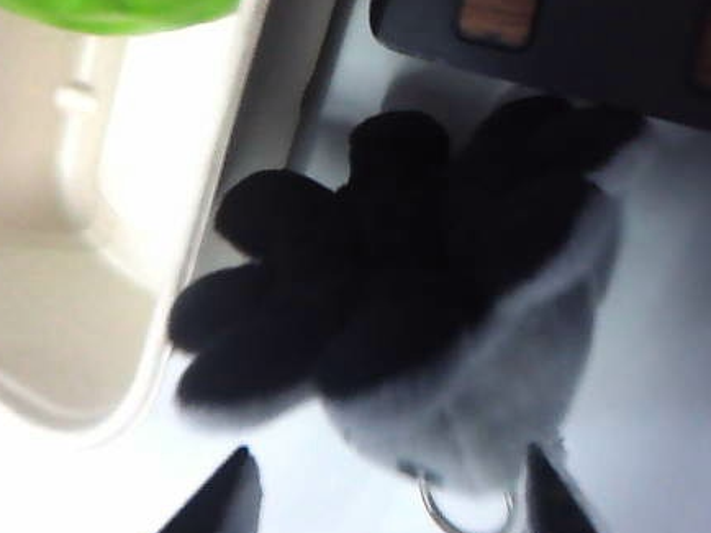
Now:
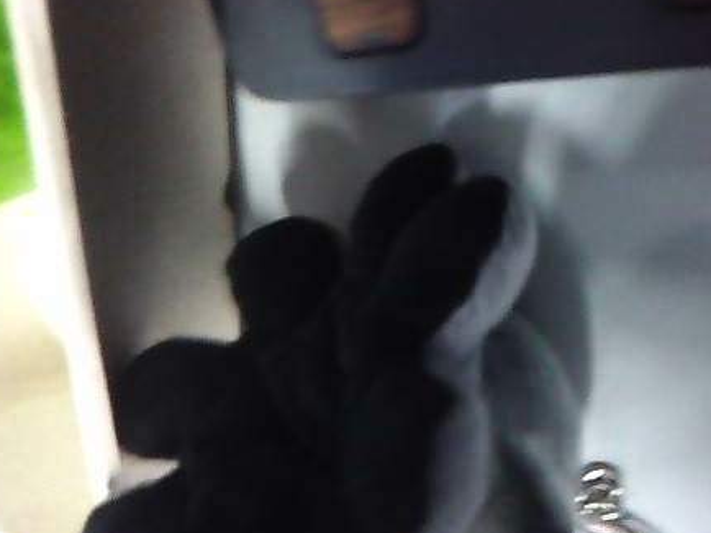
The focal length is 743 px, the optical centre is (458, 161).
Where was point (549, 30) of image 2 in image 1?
[612, 74]
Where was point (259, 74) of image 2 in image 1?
[390, 29]
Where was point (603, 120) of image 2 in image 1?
hidden
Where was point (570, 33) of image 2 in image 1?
[624, 81]
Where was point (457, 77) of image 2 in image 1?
[539, 81]
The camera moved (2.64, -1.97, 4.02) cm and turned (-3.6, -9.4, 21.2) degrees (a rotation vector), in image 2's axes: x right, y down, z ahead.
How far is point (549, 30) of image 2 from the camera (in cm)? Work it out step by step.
In image 1: (612, 74)
Lens distortion: small
Corrected for the turn = (612, 74) rotated by (3.6, 9.4, -21.2) degrees = (690, -54)
Parallax in x = 690 - 549 = 141 px
Pixels from centre = 690 - 458 = 232 px
Depth = (focal length · move right - pixels from centre · move ahead) / parallax = (743 · 2.64 - 232 · 4.02) / 141 = (1961.52 - 932.64) / 141 = 1028.88 / 141 = 7.3 cm
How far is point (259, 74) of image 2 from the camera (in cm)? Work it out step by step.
In image 1: (390, 29)
Lens distortion: small
Corrected for the turn = (390, 29) rotated by (3.6, 9.4, -21.2) degrees = (457, -6)
Parallax in x = 457 - 259 = 198 px
Pixels from centre = 457 - 458 = -1 px
Depth = (focal length · move right - pixels from centre · move ahead) / parallax = (743 · 2.64 - (-1) · 4.02) / 198 = (1961.52 - (-4.02)) / 198 = 1965.54 / 198 = 9.9 cm
